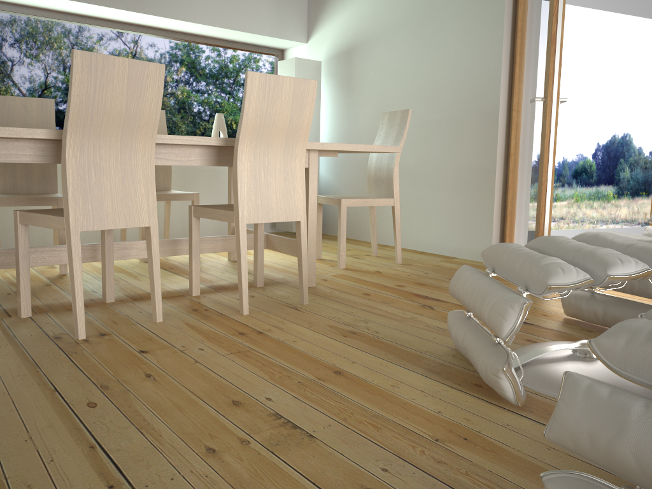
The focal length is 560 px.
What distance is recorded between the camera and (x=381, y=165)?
3.79 metres

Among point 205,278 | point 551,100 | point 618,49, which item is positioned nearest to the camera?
point 551,100

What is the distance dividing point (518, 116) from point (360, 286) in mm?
1568

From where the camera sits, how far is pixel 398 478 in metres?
1.17

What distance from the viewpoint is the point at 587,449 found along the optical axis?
2.87 feet

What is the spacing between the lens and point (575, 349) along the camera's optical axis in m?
1.77

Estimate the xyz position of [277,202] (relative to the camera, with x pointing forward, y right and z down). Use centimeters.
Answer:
(251, -21, -11)

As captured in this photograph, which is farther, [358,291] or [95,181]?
[358,291]

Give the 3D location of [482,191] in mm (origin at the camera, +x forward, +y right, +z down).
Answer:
(3866, 1075, -244)

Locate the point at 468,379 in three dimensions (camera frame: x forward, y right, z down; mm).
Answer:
(1730, 436, 467)

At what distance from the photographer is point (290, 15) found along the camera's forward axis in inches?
205

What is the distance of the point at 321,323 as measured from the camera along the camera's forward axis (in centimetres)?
231

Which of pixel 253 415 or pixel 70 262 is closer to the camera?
pixel 253 415

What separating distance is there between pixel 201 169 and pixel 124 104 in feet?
9.07

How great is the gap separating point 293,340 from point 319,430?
711mm

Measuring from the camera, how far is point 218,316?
2.39 meters

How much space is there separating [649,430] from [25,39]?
188 inches

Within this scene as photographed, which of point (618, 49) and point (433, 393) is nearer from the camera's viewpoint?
point (433, 393)

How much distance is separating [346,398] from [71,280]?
1116mm

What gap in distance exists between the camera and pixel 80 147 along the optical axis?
202 cm

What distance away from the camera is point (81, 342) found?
201 centimetres

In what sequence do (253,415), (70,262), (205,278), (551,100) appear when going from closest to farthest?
(253,415) < (70,262) < (551,100) < (205,278)

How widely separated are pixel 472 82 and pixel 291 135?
6.25 feet
